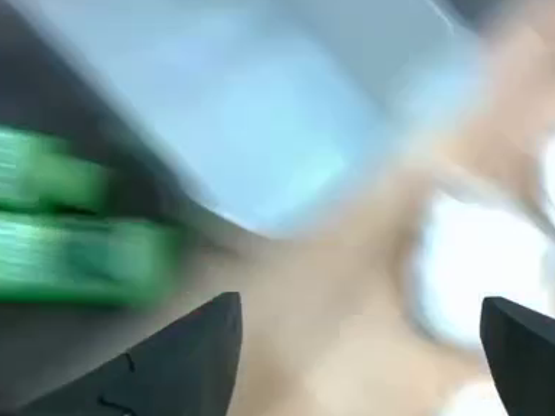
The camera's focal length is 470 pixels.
Measured in 3D, the distance from the spot at pixel <510, 237> to the spot at pixel <243, 149> is 0.154 m.
The picture puts the spot at pixel <114, 68> at a depth of 0.254 m.
The estimated depth of the spot at pixel <70, 42> from the camera is 0.254 m.
The z-distance from the camera to the spot at pixel <398, 113> is 0.276 m.
The spot at pixel <70, 42> and the spot at pixel <398, 113> are 0.181 m apart.
The spot at pixel <243, 149> lies at roughly 0.253 m from the camera.
The range from the camera to the spot at pixel <482, 269> is 0.232 m.
The spot at pixel <351, 51> is at a depth of 0.264 m.
